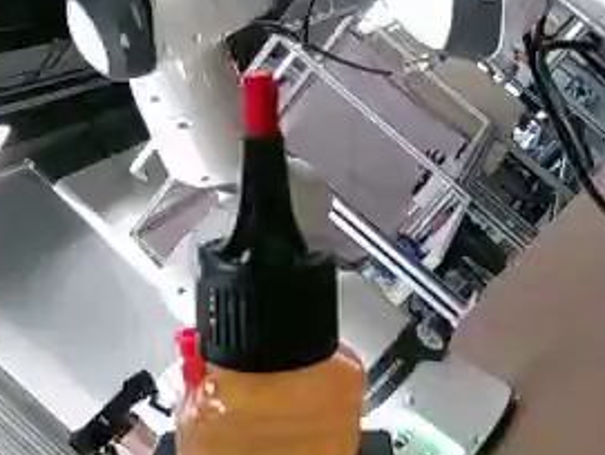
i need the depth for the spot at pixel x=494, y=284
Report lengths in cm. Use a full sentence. Seen from the camera, the spot at pixel x=494, y=284 lies at a depth of 153 cm.
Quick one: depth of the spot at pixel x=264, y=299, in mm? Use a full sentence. The spot at pixel x=264, y=299 appears at a camera distance of 125 mm.
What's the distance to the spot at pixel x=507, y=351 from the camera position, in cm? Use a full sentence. The spot at pixel x=507, y=351 sits 115 cm from the camera.
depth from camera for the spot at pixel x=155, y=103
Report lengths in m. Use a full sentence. Along the camera's viewing axis, the spot at pixel x=155, y=103 is 0.78 m out.
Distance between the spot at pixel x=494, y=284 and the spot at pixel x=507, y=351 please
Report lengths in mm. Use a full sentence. Between the spot at pixel x=494, y=284 and the spot at pixel x=507, y=351, the distance is 396 mm.
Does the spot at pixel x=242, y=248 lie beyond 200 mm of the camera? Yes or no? No
